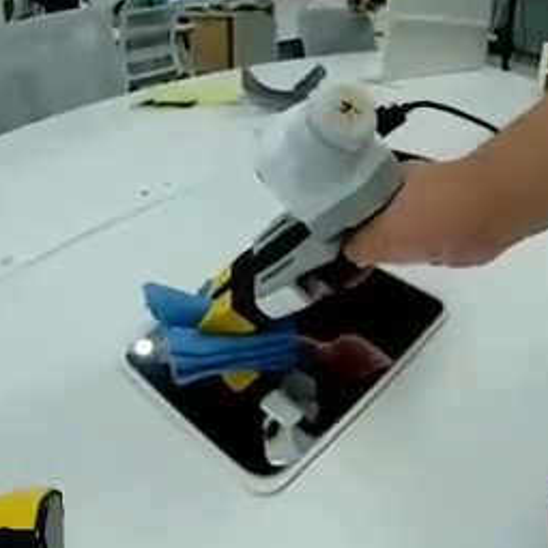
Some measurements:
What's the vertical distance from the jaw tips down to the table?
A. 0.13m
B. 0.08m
A
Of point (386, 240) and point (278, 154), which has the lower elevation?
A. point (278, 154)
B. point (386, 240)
B
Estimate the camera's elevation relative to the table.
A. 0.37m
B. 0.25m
B
